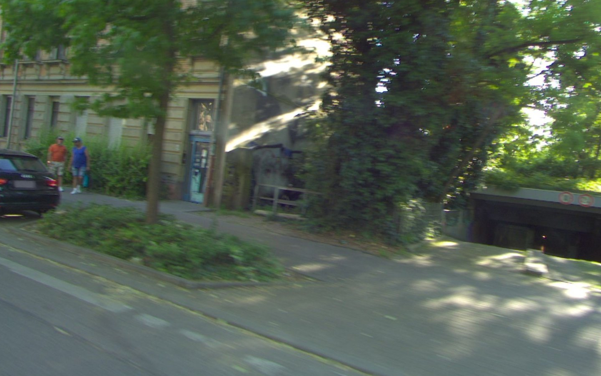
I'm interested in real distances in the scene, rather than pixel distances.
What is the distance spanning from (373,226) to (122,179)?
8.59m

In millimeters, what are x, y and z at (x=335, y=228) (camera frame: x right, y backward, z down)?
(971, -11394, 1083)

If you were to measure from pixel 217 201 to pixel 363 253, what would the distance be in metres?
6.22

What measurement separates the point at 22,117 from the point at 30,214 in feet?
42.2

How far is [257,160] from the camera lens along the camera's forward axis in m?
15.2

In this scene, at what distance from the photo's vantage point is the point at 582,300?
23.2 ft

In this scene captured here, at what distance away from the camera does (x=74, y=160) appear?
1371cm

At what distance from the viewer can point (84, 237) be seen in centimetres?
706

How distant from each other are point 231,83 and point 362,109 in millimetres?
5256

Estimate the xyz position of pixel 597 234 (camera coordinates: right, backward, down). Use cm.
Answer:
(1958, -2605, 296)

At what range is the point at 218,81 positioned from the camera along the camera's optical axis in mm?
13919

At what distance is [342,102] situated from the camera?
11.1 metres

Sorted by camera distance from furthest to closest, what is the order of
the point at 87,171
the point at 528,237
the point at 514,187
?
1. the point at 528,237
2. the point at 514,187
3. the point at 87,171

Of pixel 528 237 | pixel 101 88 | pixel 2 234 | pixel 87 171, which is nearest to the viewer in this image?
pixel 101 88

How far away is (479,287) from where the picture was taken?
7.33 m

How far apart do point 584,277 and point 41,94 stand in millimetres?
22231

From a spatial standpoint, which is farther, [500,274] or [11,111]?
[11,111]

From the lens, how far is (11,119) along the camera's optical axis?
20399 mm

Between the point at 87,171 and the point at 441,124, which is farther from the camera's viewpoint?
the point at 87,171

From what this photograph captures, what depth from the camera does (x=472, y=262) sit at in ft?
32.8

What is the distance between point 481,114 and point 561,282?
361 inches

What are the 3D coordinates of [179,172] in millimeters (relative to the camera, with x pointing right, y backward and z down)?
(-4259, -14851, -516)

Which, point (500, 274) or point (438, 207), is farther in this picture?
point (438, 207)
